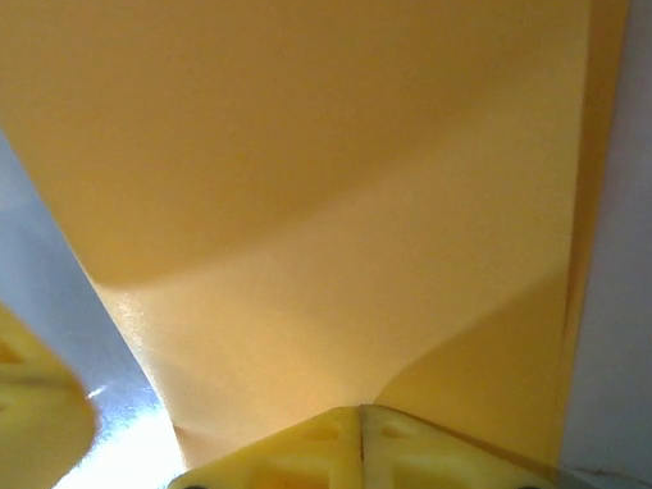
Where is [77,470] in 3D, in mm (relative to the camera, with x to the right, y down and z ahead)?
(-115, 104, 236)

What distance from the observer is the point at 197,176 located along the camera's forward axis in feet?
0.323

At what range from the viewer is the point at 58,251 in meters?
0.161

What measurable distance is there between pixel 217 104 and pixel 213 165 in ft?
0.039

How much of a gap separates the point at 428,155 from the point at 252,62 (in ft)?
0.108

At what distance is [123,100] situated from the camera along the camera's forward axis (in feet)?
0.347

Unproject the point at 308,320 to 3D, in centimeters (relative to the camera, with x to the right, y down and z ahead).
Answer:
(-0.3, 1.4, 9.2)

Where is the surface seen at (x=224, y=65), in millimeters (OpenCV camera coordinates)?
(-16, -29, 83)

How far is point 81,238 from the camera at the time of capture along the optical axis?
145 millimetres

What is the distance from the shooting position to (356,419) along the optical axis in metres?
0.083

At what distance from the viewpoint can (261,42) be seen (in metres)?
0.077

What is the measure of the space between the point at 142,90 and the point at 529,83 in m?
0.075

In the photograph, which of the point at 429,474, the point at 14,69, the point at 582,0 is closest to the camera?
the point at 582,0

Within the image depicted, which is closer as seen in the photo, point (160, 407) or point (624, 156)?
point (624, 156)

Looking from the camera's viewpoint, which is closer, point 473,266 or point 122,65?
point 473,266

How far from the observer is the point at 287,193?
8.4 cm

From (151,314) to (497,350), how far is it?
9.4 cm

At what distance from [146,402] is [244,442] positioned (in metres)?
0.044

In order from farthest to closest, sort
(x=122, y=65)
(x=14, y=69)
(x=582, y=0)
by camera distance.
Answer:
(x=14, y=69) → (x=122, y=65) → (x=582, y=0)

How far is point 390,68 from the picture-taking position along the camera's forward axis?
0.064m

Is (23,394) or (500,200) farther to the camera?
(23,394)

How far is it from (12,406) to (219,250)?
0.043 meters

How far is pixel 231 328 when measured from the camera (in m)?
0.110
